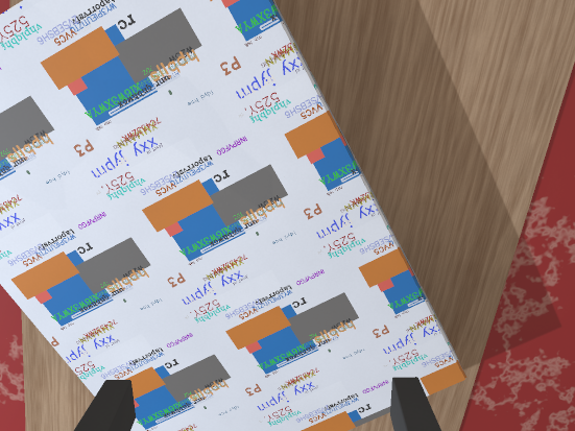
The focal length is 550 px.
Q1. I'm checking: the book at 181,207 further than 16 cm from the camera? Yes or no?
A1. yes

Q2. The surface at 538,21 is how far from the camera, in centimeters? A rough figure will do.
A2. ~22 cm

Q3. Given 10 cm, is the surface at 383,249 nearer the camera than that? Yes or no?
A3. no

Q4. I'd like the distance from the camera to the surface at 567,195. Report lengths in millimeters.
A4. ~251 mm

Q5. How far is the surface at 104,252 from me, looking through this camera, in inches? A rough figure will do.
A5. ~9 in

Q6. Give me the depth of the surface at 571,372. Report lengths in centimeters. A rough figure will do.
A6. ~29 cm

